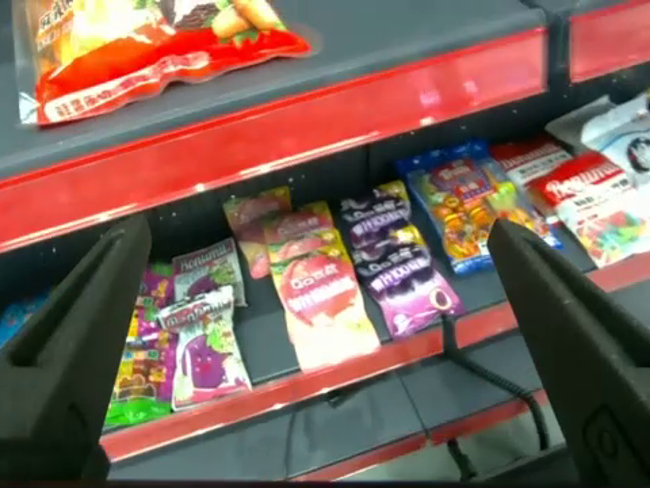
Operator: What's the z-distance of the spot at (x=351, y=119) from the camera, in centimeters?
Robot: In camera coordinates, the spot at (x=351, y=119) has a depth of 28.4 centimeters.
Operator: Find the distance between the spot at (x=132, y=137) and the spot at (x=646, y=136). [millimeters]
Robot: Measured in 3D, the distance from the spot at (x=132, y=137) to the spot at (x=646, y=136) is 815 millimeters.
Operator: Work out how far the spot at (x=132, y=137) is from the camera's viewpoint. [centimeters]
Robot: From the viewpoint of this photo, the spot at (x=132, y=137) is 25.5 centimeters away.
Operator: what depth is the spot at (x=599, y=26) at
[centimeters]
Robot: The depth of the spot at (x=599, y=26) is 30.3 centimeters.
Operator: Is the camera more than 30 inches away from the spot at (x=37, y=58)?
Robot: No.
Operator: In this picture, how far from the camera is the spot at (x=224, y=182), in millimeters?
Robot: The spot at (x=224, y=182) lies at roughly 277 millimeters from the camera.
